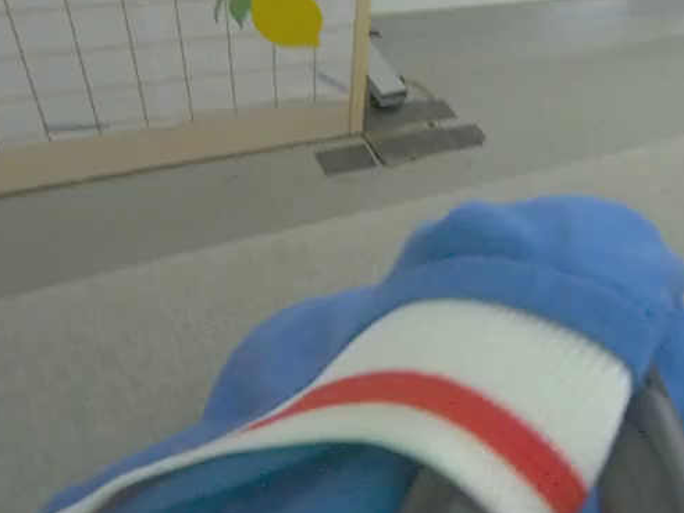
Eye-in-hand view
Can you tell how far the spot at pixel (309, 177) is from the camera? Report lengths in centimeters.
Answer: 94.9
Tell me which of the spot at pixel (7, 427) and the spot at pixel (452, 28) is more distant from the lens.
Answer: spot at pixel (452, 28)
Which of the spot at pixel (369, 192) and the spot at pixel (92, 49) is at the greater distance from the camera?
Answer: spot at pixel (369, 192)
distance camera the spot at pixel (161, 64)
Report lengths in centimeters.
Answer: 83.1
